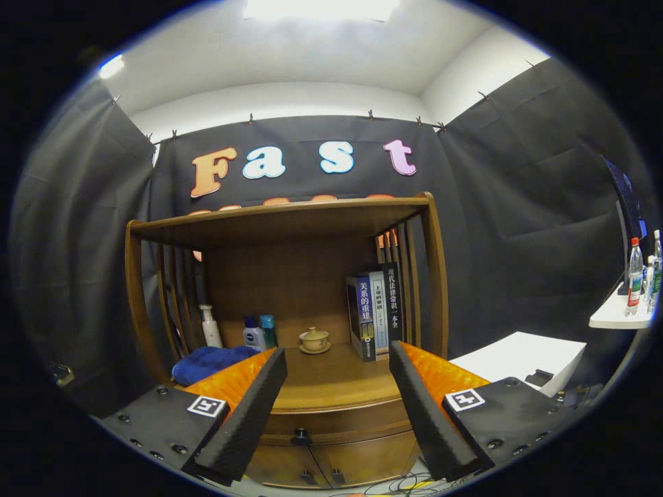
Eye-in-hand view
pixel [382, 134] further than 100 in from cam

No

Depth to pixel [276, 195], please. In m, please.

About 1.078 m

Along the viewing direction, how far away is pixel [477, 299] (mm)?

About 1089 mm

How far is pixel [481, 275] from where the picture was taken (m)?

About 1.079 m

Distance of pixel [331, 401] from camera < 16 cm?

No

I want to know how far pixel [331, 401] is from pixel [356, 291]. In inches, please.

About 11.2 in

